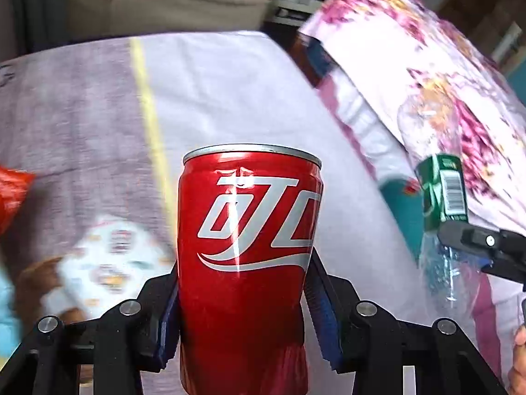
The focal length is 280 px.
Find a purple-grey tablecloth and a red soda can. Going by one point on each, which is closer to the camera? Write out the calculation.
Purple-grey tablecloth: pixel (231, 93), depth ≈ 35.4 cm
Red soda can: pixel (248, 254), depth ≈ 7.8 cm
Compare the depths: 7.8 < 35.4
Closer: red soda can
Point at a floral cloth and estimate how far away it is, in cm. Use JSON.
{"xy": [439, 70], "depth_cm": 53.8}
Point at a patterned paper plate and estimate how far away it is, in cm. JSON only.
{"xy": [116, 254], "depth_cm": 19.1}
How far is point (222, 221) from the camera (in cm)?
8.0
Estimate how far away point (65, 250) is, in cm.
19.9
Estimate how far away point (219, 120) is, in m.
0.322
